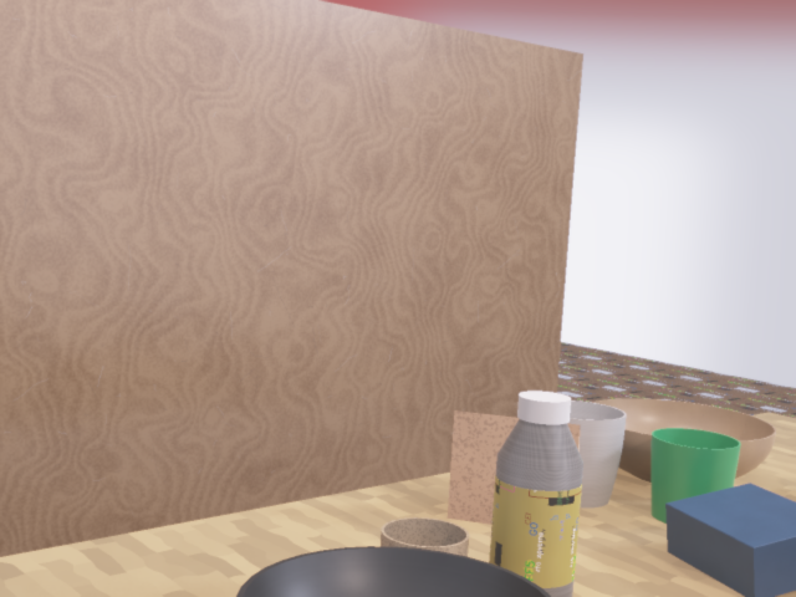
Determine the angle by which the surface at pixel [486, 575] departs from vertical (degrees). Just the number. 23
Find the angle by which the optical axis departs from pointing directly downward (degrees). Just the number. 84
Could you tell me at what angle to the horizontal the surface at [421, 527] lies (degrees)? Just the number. 90
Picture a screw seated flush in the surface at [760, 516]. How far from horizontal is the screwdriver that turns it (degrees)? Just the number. 81
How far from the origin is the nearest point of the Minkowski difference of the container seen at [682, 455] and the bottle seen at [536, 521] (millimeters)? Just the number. 164
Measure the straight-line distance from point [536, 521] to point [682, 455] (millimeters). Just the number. 211
